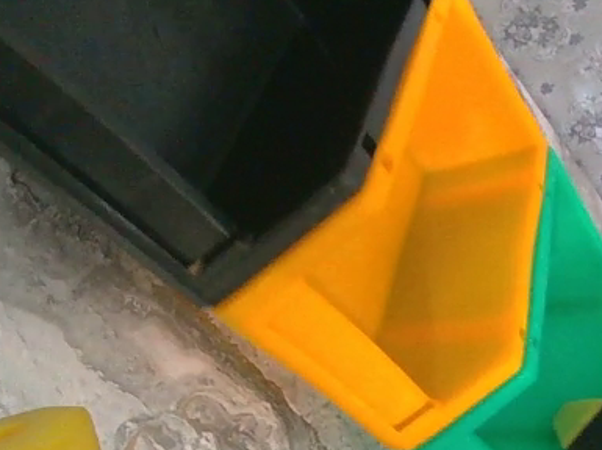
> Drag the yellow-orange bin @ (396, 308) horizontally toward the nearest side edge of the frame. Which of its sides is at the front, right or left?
Right.
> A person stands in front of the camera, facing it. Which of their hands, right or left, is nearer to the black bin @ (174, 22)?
Right.
